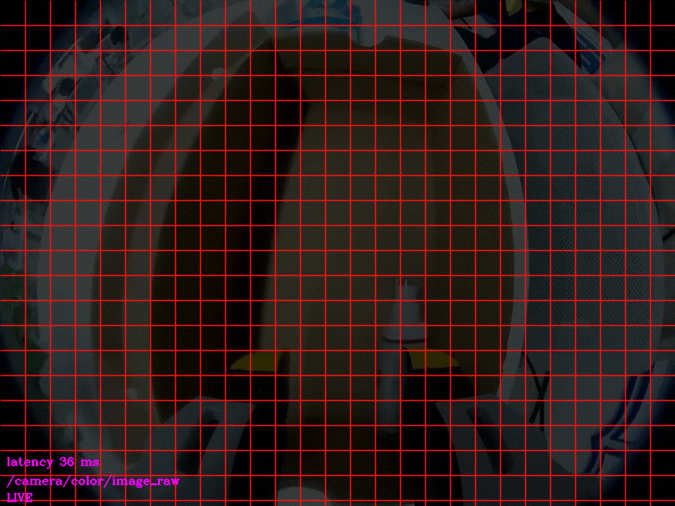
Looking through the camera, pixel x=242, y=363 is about 8.2 cm away.
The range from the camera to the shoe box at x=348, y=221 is 16.6 cm.
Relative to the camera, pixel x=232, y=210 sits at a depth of 12.9 cm.
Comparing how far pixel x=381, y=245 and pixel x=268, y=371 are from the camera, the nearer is pixel x=268, y=371.
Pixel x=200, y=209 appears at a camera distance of 9.9 cm.
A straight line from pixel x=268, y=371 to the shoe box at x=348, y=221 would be 11.8 cm long.
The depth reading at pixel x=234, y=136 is 11.4 cm.
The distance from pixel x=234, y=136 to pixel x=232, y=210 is 4.8 cm.
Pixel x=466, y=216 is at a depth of 11.8 cm.
